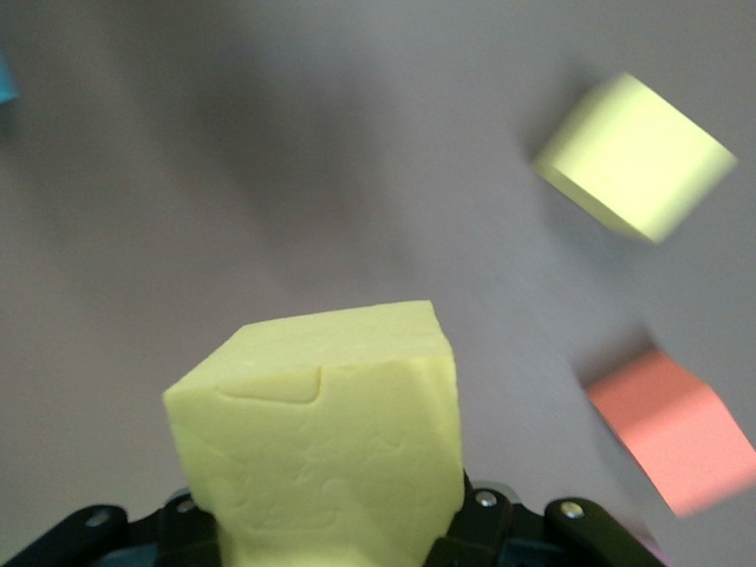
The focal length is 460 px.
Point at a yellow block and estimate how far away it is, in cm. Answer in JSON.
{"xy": [629, 158], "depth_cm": 24.3}
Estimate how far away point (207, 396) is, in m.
0.098
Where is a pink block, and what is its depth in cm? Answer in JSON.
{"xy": [670, 419], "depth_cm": 27.1}
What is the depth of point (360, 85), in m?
0.303
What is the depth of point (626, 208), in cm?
24.9
